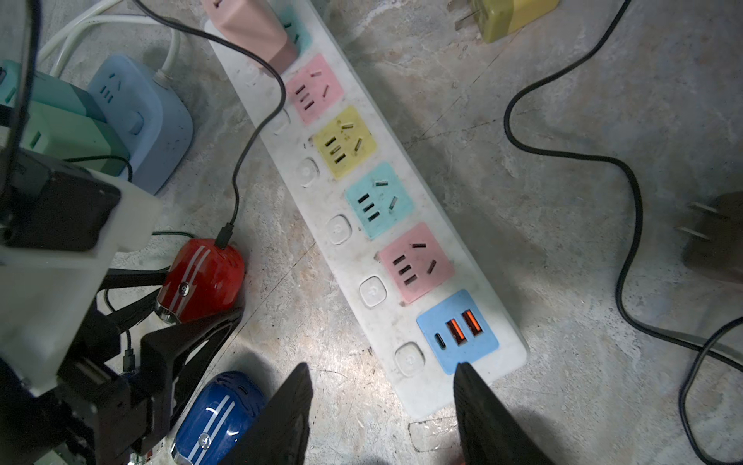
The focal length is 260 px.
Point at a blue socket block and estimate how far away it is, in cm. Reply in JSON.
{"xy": [455, 328], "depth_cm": 14.9}
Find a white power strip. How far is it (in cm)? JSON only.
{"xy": [370, 209], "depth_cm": 16.4}
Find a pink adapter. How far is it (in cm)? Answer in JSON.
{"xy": [246, 20], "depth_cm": 14.6}
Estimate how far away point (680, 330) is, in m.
0.146
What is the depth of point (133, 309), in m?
0.202
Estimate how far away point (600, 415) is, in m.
0.154
